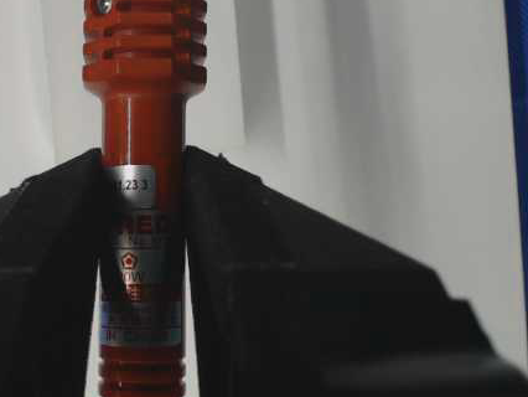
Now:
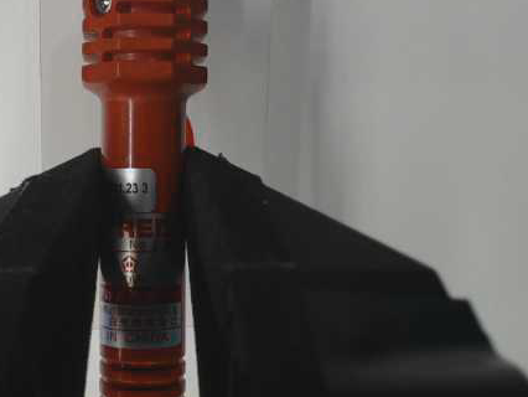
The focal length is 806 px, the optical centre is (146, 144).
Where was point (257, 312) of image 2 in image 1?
on the gripper
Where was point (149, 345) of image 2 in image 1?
moved
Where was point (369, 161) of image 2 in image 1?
[335, 8]
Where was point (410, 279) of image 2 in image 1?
on the gripper
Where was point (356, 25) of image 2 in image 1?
out of view
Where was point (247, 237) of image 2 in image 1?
on the gripper
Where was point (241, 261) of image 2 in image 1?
on the gripper
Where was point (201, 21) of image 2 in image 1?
on the gripper
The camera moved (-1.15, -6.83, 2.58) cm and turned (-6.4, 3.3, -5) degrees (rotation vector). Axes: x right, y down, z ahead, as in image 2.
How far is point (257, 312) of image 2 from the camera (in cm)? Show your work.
In image 1: it moves with the camera, so can't triangulate
Depth ≈ 7.5 cm
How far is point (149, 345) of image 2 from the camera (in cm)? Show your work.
In image 1: it moved, so can't triangulate
Depth ≈ 14.8 cm
